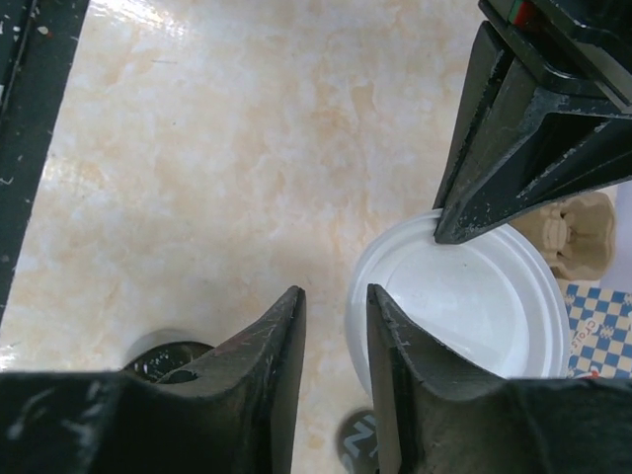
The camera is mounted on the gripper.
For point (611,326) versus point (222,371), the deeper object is point (611,326).
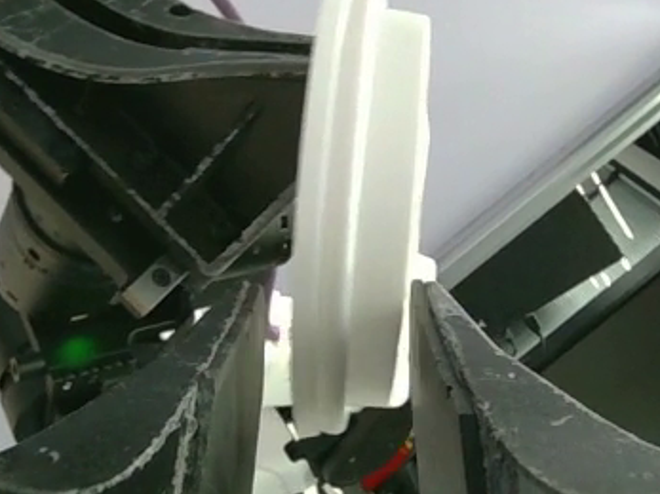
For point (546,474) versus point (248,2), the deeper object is point (248,2).
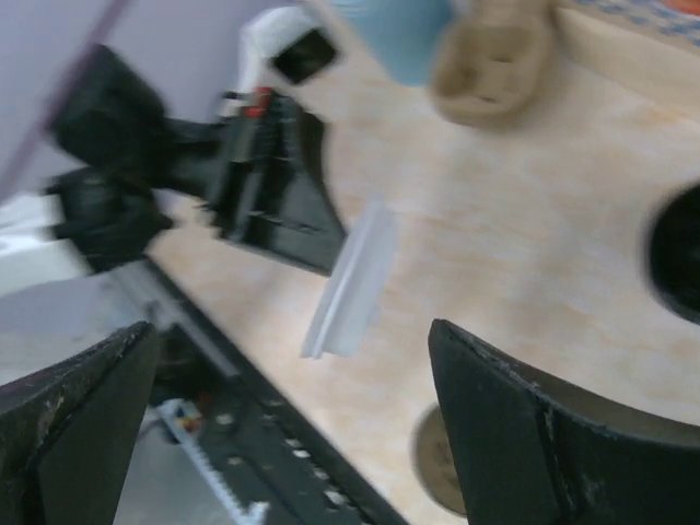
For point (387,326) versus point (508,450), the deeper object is point (387,326).
